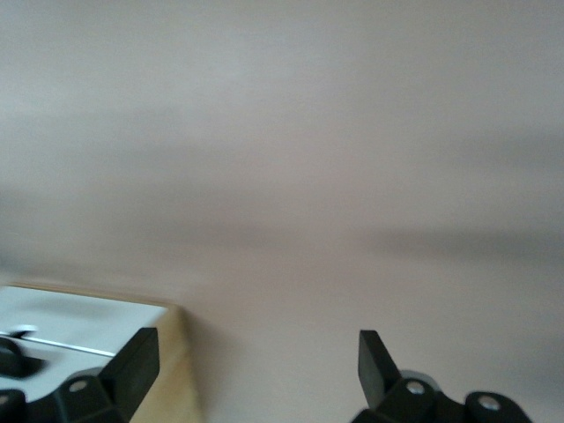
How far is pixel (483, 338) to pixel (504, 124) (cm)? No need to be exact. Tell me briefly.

Straight line: 22cm.

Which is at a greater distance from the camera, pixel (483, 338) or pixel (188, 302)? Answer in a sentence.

That would be pixel (188, 302).

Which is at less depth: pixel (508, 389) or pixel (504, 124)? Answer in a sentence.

Pixel (504, 124) is the nearer one.

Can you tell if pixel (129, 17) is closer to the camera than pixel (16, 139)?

Yes

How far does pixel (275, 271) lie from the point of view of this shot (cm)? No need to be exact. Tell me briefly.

Approximately 42cm.

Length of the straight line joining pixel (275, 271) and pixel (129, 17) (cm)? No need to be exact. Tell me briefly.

33cm

